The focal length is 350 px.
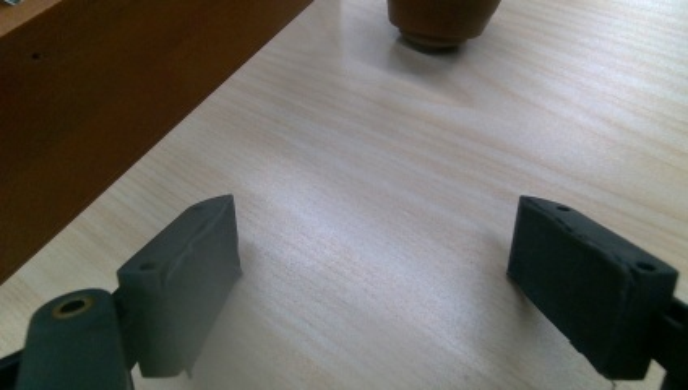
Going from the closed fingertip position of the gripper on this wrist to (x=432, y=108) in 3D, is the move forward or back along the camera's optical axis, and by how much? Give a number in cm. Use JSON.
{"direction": "forward", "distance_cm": 2.0}

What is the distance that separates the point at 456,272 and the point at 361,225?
0.03m

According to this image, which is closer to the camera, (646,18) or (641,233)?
(641,233)

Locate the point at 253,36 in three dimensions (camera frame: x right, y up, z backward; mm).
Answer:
(-36, 63, -140)

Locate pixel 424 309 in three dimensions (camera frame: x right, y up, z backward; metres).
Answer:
(0.023, -0.032, -0.098)

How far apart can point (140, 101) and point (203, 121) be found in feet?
0.07

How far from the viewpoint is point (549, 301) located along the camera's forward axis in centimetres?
7.8

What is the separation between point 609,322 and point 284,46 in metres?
0.14

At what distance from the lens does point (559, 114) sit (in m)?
0.13

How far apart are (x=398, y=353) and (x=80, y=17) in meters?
0.12

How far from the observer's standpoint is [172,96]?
12.0 cm

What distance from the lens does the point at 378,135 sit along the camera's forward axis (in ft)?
0.41

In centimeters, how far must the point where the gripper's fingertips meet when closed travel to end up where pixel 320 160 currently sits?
2.6

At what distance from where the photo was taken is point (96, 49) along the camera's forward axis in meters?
0.09

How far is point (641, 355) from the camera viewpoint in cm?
6.2

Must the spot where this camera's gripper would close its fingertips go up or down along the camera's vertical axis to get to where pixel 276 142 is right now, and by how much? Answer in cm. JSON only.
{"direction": "up", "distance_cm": 2.5}

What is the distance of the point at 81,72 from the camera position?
9.1 centimetres

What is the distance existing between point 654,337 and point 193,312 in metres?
0.08

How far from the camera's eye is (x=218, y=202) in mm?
84

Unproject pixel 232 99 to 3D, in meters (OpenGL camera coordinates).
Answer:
(-0.042, 0.036, -0.134)

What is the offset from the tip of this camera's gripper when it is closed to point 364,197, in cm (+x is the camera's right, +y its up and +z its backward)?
(-0.2, 0.6, -0.2)

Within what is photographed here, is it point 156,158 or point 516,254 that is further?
point 156,158

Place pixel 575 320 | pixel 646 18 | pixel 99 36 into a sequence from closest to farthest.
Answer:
pixel 575 320
pixel 99 36
pixel 646 18

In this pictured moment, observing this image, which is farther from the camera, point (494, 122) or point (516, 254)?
point (494, 122)

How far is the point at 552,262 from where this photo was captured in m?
0.08

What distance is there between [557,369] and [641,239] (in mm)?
51

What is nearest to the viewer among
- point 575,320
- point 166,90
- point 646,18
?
point 575,320
